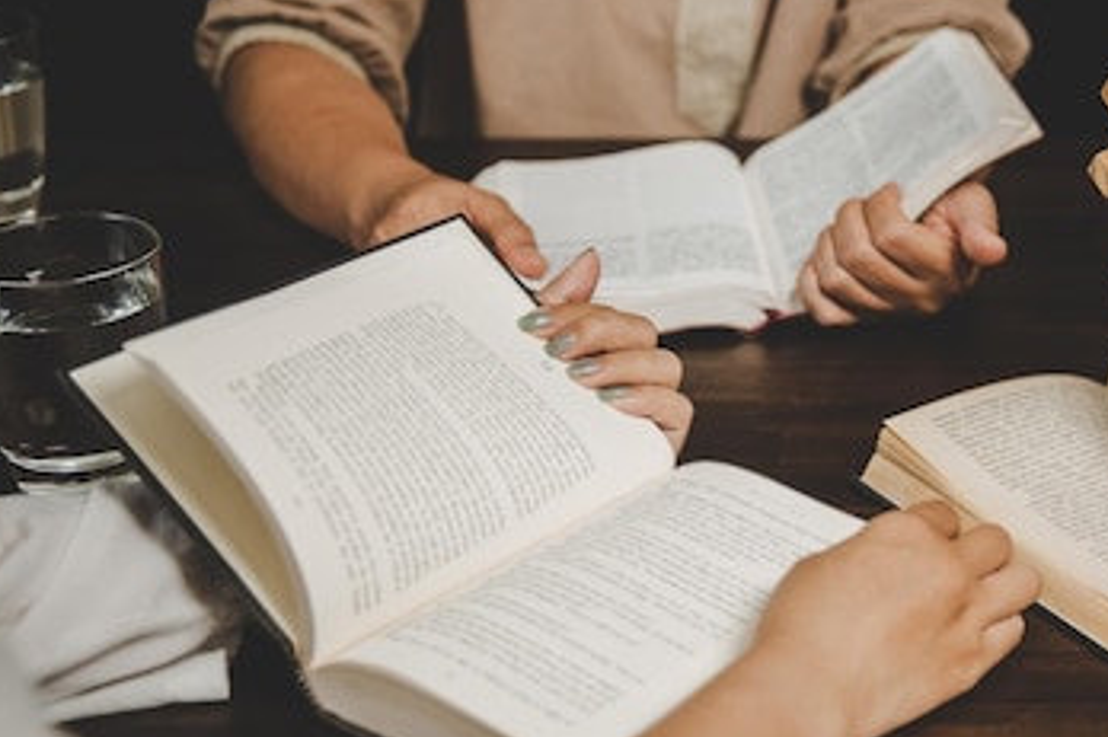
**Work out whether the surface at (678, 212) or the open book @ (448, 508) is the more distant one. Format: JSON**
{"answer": "surface at (678, 212)"}

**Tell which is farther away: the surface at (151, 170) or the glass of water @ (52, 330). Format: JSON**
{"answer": "surface at (151, 170)"}

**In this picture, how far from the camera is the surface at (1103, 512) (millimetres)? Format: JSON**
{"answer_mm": 966}

